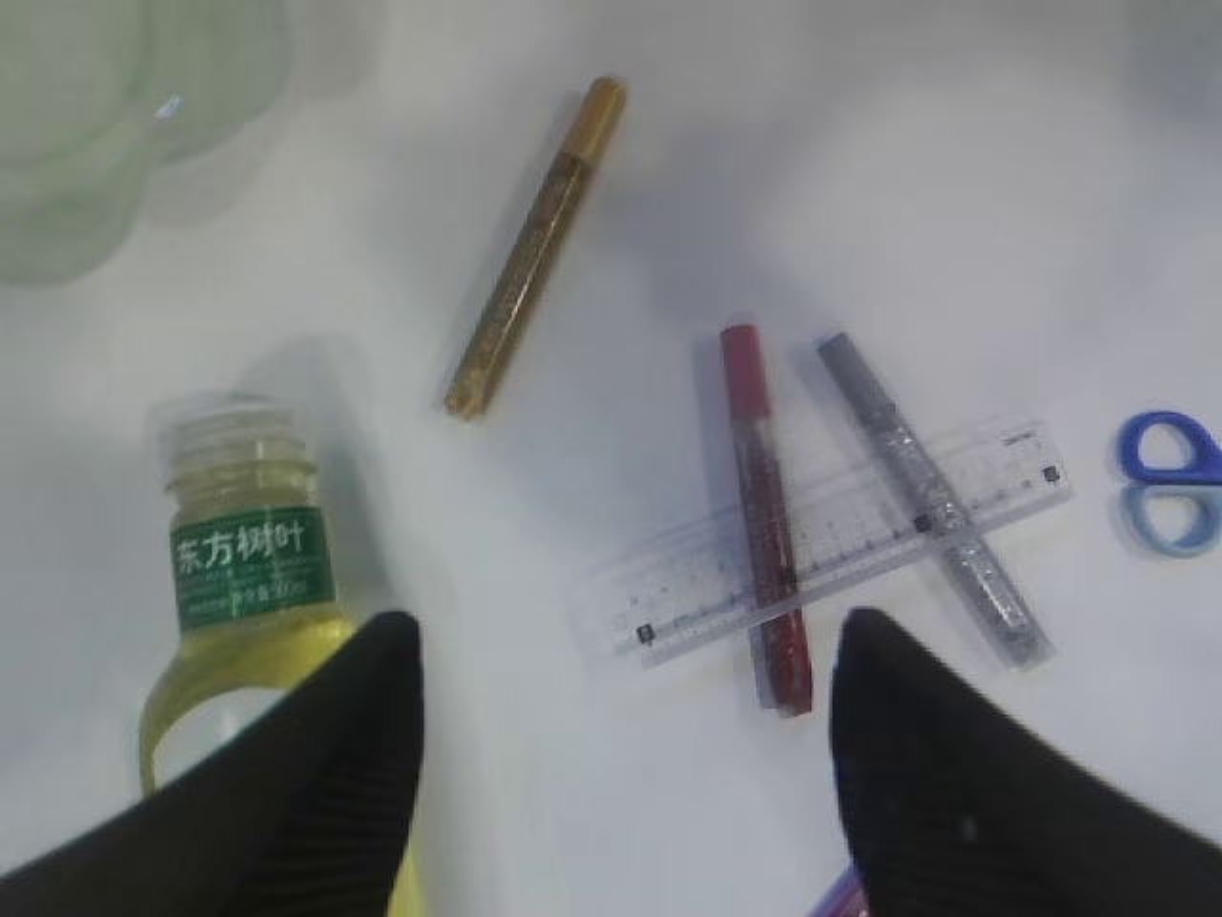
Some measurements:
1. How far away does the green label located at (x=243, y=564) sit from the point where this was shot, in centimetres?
Its depth is about 25 centimetres.
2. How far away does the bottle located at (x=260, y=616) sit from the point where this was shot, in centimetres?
Its depth is about 25 centimetres.
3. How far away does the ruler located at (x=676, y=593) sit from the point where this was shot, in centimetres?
Its depth is about 31 centimetres.
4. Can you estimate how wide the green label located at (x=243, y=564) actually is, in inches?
I'd put it at 1 inch.
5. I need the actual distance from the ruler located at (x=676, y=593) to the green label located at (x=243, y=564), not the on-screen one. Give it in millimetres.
Estimated: 136 millimetres.
